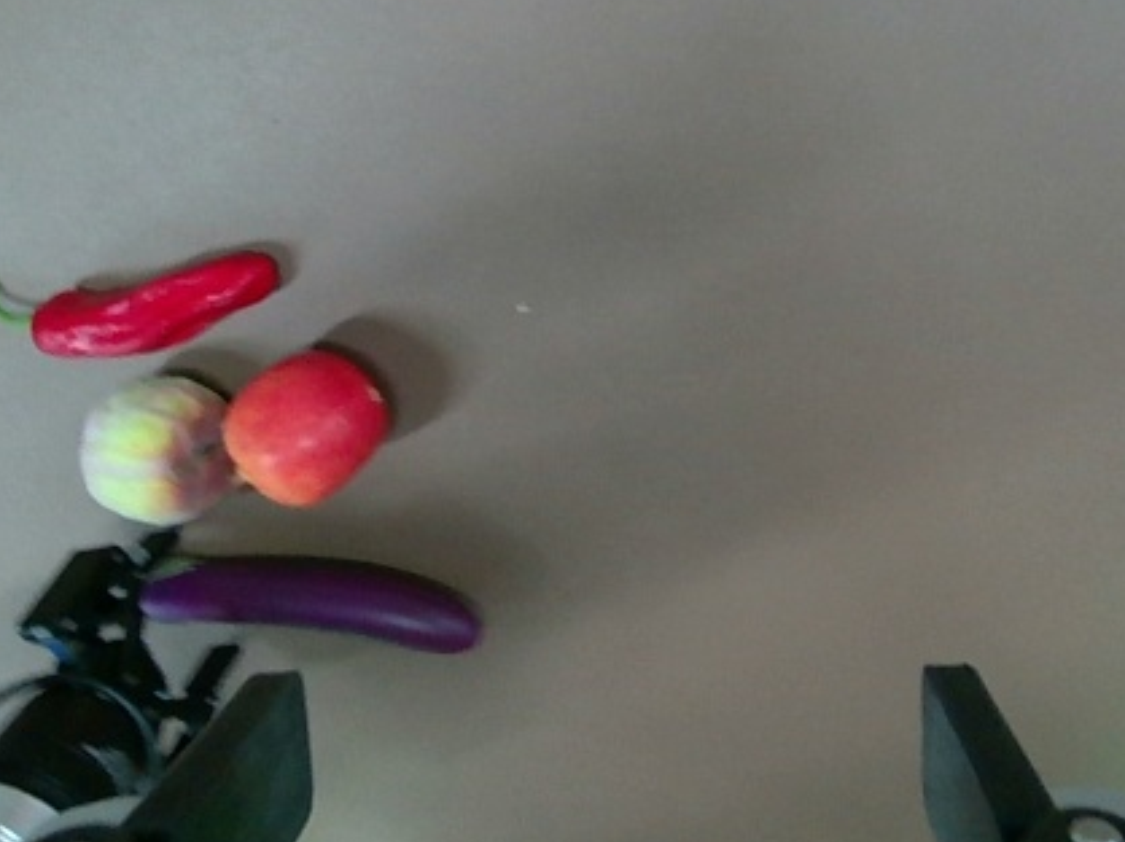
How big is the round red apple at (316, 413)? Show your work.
Physical span ≈ 7.7 cm
Opposite edges: (248, 482), (360, 369)
Span in pixels = √((360 - 248)² + (482 - 369)²) = 159 px
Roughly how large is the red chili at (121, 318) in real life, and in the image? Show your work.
Physical span ≈ 12.9 cm
Opposite edges: (32, 338), (279, 283)
Span in pixels = √((279 - 32)² + (338 - 283)²) = 253 px
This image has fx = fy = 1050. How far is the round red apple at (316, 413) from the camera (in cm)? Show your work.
Distance = focal length × physical span / span in pixels = 1050 × 7.7 / 159 = 50.8 cm
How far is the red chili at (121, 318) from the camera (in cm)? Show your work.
Distance = focal length × physical span / span in pixels = 1050 × 12.9 / 253 = 53.5 cm
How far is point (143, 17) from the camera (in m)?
0.49
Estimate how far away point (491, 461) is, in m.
0.58
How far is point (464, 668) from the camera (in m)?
0.66
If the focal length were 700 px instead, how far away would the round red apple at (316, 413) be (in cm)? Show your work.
Distance = focal length × physical span / span in pixels = 700 × 7.7 / 159 = 33.9 cm
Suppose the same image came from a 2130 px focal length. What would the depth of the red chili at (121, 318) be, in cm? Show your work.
Distance = focal length × physical span / span in pixels = 2130 × 12.9 / 253 = 108.6 cm
